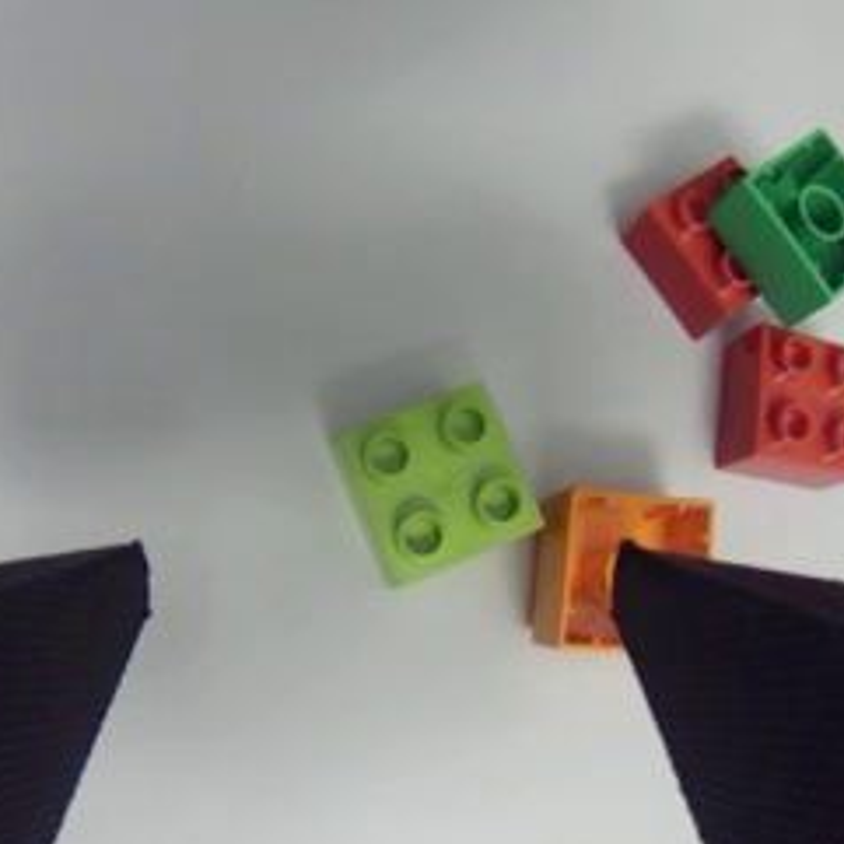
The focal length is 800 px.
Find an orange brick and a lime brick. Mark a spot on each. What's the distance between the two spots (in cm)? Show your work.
Orange brick: at (600, 516), depth ≈ 15.0 cm
Lime brick: at (429, 464), depth ≈ 15.2 cm
Difference in the image plane ≈ 3.5 cm
Depth difference = 15.2 - 15.0 = 0.2 cm
Distance = √(difference in the image plane² + depth difference²) = √(3.5² + 0.2²) = 3.5 cm
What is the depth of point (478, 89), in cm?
20.0
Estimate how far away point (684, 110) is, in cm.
20.6
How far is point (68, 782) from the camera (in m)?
0.08
